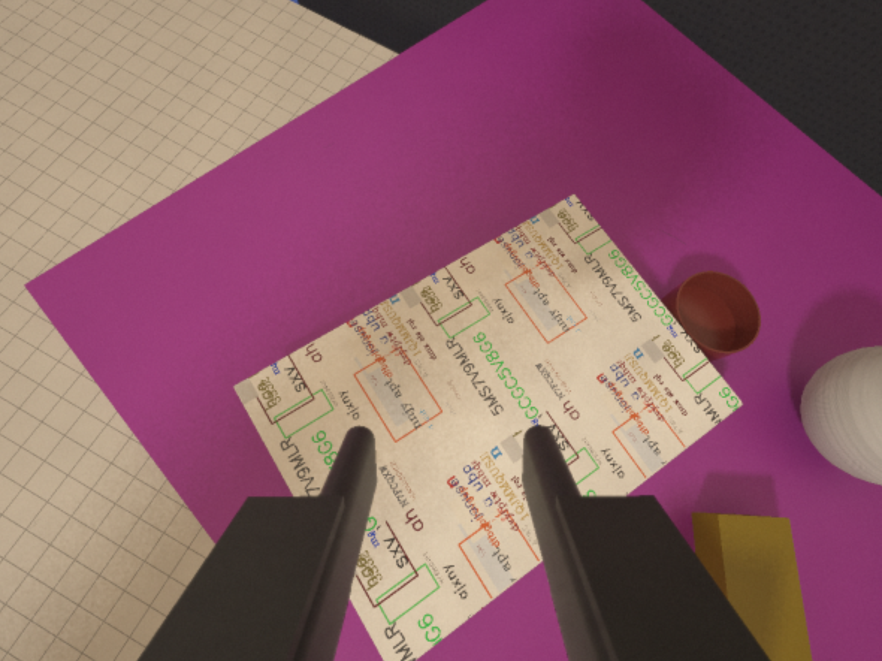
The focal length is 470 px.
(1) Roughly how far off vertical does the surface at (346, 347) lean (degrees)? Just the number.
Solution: 90
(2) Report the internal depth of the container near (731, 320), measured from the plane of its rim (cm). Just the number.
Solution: 1.8
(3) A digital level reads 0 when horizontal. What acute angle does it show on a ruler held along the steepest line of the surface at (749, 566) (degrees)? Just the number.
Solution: 0
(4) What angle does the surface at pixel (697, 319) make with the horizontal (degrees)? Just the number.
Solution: 0
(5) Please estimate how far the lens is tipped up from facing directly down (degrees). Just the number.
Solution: 19
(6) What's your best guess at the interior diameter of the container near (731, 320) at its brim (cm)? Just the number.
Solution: 4.4
